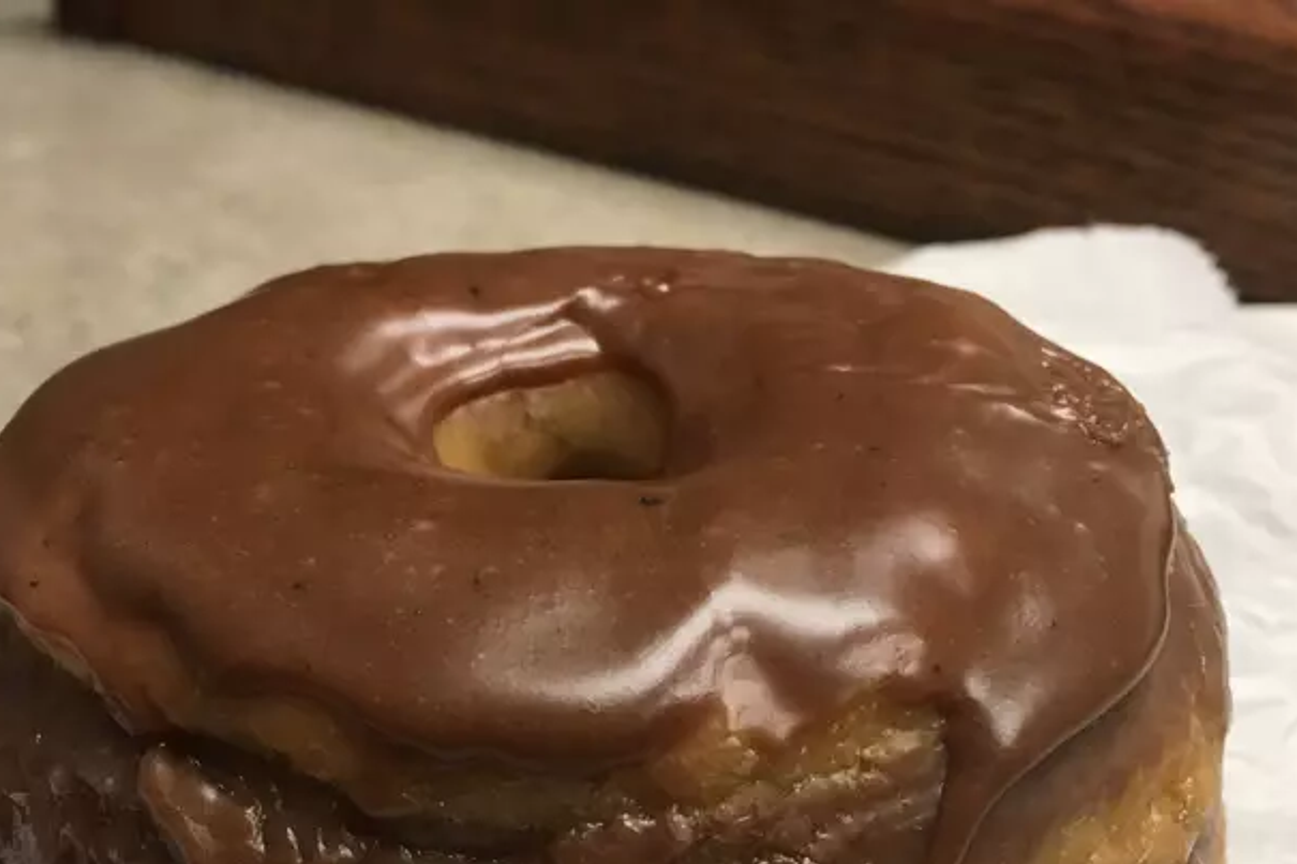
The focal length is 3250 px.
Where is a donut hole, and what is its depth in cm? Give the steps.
Location: (560, 432)
Endpoints: (434, 440), (667, 423)
Span in the image = sqrt((667 - 434)^2 + (440 - 423)^2) = 234 px
Real span ≈ 1.8 cm
Depth = focal length * real span / span in the image = 3250 * 1.8 / 234 = 25.0 cm
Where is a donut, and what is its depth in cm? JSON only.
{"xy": [575, 753], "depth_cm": 21.2}
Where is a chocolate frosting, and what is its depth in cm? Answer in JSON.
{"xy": [588, 584], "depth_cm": 21.6}
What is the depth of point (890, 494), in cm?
22.4
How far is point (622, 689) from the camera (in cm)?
21.2
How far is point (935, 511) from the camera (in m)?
0.224
